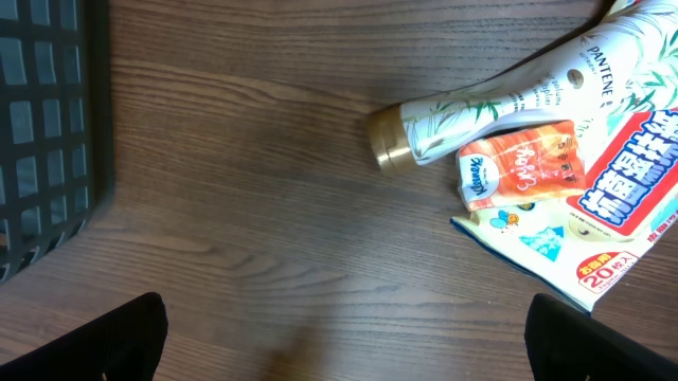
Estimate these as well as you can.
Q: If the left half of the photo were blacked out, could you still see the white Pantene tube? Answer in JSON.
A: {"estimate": "yes"}
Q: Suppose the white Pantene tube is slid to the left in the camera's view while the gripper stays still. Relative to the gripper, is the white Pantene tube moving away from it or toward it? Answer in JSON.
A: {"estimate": "toward it"}
